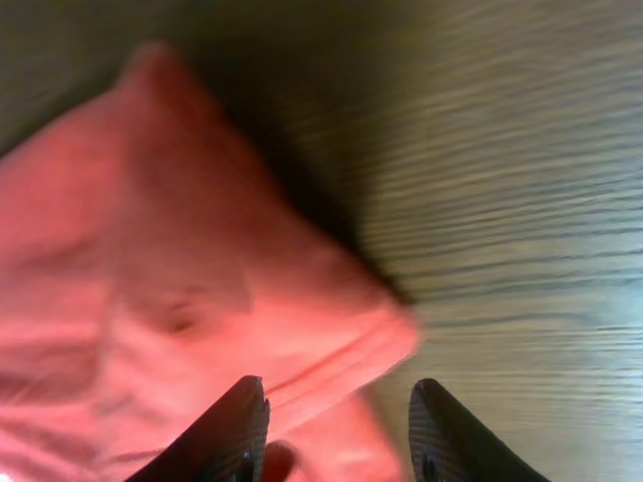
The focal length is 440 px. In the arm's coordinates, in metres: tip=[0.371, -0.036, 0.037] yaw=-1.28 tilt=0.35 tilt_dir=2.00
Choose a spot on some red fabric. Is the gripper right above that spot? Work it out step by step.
Red fabric: pixel (157, 261)
Spot straight below the gripper: (389, 285)
Gap right in the picture: about -0.084 m
Gap up in the picture: about -0.005 m, ignoring height (the point only appears above the landing spot because of the viewpoint)
Picture right, in the arm's axes = (cos(yaw), sin(yaw)) = (cos(-1.28), sin(-1.28)) = (0.287, -0.958)
Picture up, in the arm's axes = (-sin(yaw), cos(yaw)) = (0.958, 0.287)
Move = gap right * picture right + gap up * picture up = -0.084 * (0.287, -0.958) + (-0.005) * (0.958, 0.287) = (-0.029, 0.079) m
Goal = tip + move = (0.371, -0.036) + (-0.029, 0.079) = (0.342, 0.043) m
Distance to move = sqrt((-0.029)^2 + 0.079^2) = 0.084 m
Lined up (within 0.02 m)? 0.084 >= 0.02, so no
